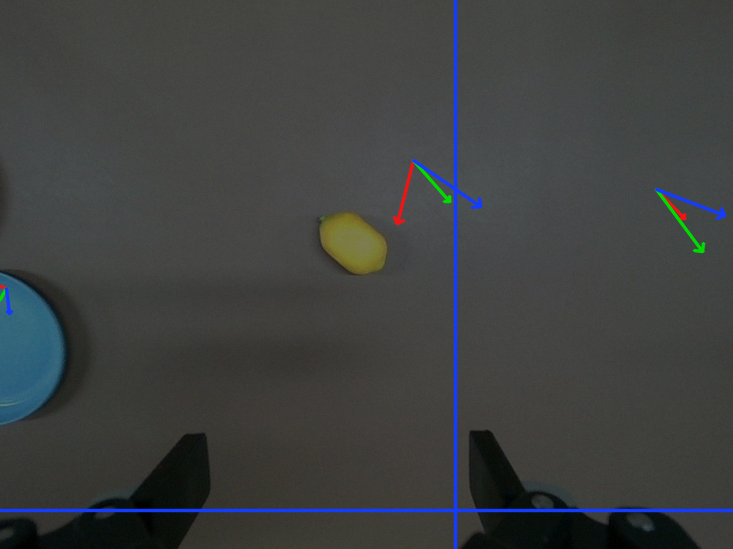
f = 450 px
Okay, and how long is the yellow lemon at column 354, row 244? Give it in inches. 3.7
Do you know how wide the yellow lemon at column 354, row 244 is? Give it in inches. 2.3
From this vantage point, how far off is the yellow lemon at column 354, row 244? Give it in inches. 19.3
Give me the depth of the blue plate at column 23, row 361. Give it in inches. 21.8
